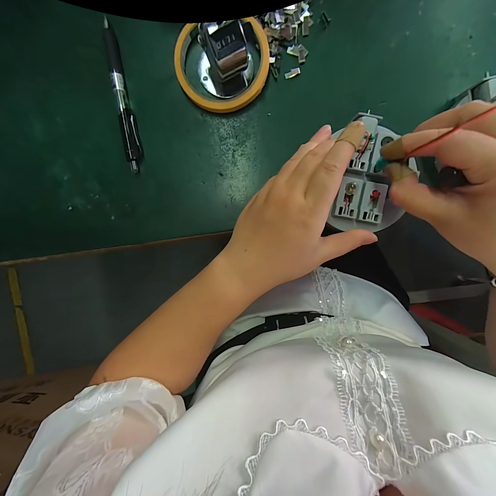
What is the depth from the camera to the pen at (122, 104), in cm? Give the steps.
Edges: (105, 15), (139, 172)
True size across the line of sight ≈ 15.8 cm
Apparent size = √((139 - 105)² + (172 - 15)²) = 161 px
Focal length ≈ 230 px
Depth = focal length · true size / apparent size = 230 · 15.8 / 161 = 22.6 cm
